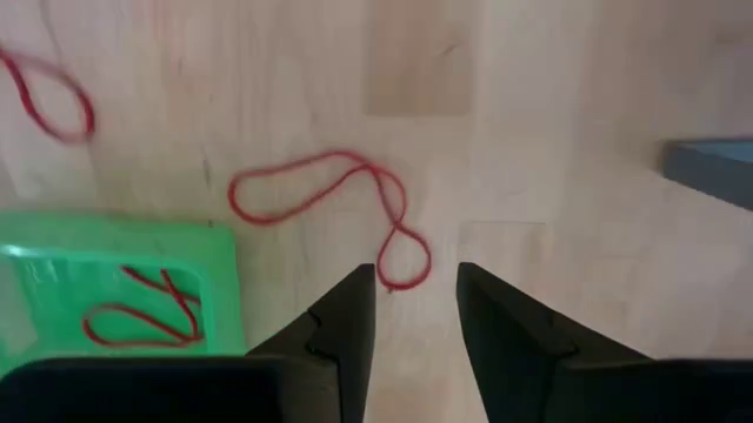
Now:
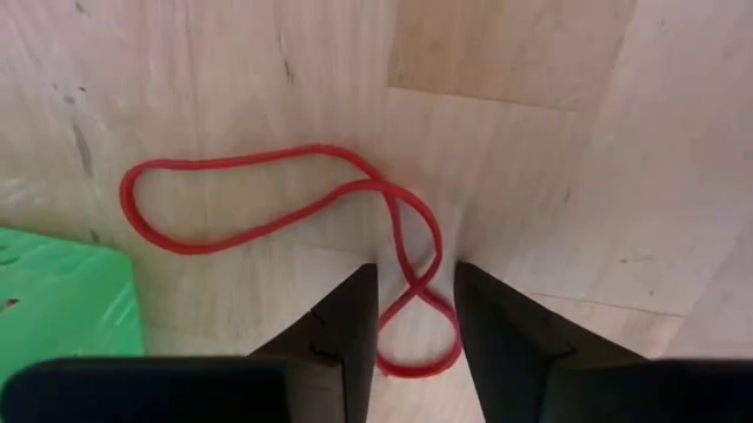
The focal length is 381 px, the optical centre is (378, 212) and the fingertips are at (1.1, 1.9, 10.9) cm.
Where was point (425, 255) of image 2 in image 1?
[399, 205]
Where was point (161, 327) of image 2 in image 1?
[251, 279]
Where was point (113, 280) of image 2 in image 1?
[222, 250]
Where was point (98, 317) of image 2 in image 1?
[215, 277]
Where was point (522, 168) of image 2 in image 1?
[442, 148]
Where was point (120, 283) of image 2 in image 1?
[227, 251]
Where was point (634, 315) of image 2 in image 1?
[529, 227]
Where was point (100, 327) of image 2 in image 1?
[217, 284]
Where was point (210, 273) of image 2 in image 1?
[278, 236]
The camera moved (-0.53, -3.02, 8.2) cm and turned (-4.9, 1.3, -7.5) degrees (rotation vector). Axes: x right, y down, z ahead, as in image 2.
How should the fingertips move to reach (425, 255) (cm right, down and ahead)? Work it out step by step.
In image 1: (399, 205)
Lens distortion: small
With the camera's turn undone = (399, 205) rotated by (4.9, -1.3, 7.5) degrees = (393, 175)
Parallax in y = 175 - 255 = -80 px
Pixels from centre = 175 - 212 = -37 px
Depth = (focal length * move down - pixels from centre * move ahead) / parallax = (381 * (-3.02) - (-37) * 8.2) / (-80) = (-1150.62 - (-303.4)) / (-80) = -847.22 / (-80) = 10.6 cm
Right of the camera = (x - centre x) * depth / focal length = (425 - 378) * 10.6 / 381 = 1.3 cm
Down from the camera = (y - centre y) * depth / focal length = (255 - 212) * 10.6 / 381 = 1.2 cm
From the fingertips = (right, down, depth) - fingertips = (1.3, 1.2, 10.6) - (1.1, 1.9, 10.9) = (0.2, -0.7, -0.3) cm
If I closed now, would that point be between the fingertips? yes
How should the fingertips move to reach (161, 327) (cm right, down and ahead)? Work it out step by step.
In image 1: (251, 279)
Lens distortion: small
With the camera's turn undone = (251, 279) rotated by (4.9, -1.3, 7.5) degrees = (237, 229)
Parallax in y = 229 - 327 = -98 px
Pixels from centre = 229 - 212 = 17 px
Depth = (focal length * move down - pixels from centre * move ahead) / parallax = (381 * (-3.02) - 17 * 8.2) / (-98) = (-1150.62 - 139.4) / (-98) = -1290.02 / (-98) = 13.2 cm
Right of the camera = (x - centre x) * depth / focal length = (161 - 378) * 13.2 / 381 = -7.5 cm
Down from the camera = (y - centre y) * depth / focal length = (327 - 212) * 13.2 / 381 = 4.0 cm
From the fingertips = (right, down, depth) - fingertips = (-7.5, 4.0, 13.2) - (1.1, 1.9, 10.9) = (-8.6, 2.1, 2.3) cm
If I closed now, would that point be between the fingertips? no
